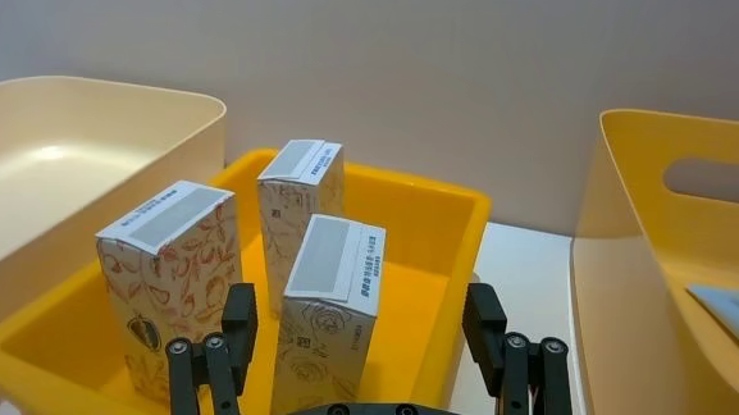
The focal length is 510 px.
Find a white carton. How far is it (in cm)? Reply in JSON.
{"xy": [333, 288], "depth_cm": 18.7}
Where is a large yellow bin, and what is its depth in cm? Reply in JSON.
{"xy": [660, 360], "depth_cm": 18.4}
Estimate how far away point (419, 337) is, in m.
0.307
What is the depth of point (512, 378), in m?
0.140
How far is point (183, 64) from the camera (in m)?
0.479
